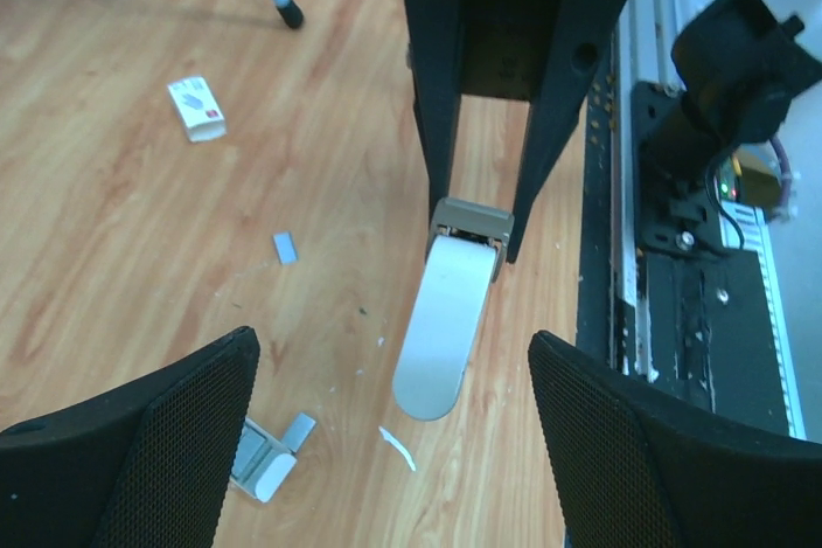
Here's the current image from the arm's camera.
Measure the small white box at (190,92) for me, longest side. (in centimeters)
Around 5.8 centimeters

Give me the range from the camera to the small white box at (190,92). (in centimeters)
Around 41.7 centimeters

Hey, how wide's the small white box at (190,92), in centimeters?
Around 3.1 centimeters

